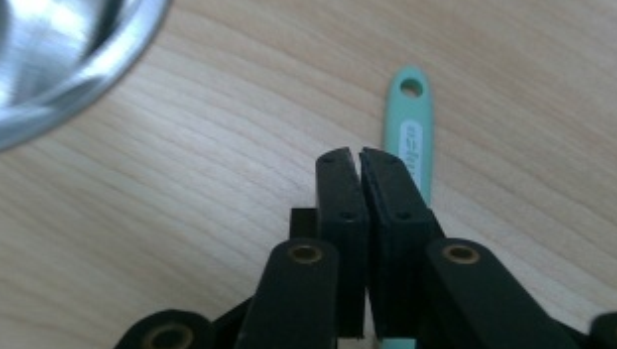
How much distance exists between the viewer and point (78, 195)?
0.434 ft

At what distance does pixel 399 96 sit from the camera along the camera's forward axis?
0.140m

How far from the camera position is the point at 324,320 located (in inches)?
2.21

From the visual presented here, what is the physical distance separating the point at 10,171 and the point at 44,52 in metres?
0.041

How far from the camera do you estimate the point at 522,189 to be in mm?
136

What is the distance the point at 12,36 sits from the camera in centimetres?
14.5

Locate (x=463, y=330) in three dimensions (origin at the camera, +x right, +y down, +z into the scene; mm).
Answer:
(20, 20, 56)

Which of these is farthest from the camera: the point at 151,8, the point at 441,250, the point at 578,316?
the point at 151,8

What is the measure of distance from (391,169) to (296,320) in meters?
0.045

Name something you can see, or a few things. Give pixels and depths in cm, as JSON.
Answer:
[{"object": "teal handle", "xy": [413, 129], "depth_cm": 13.7}]

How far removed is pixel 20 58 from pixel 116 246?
0.073 m

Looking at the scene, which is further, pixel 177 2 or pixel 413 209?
pixel 177 2

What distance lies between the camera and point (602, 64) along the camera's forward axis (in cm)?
14.9

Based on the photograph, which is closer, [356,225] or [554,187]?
[356,225]

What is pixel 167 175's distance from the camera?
0.135 metres

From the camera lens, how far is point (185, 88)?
0.143 meters

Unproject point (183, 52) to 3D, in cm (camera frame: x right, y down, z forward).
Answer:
(-4.3, -4.2, 14.7)

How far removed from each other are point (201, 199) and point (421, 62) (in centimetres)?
8.7
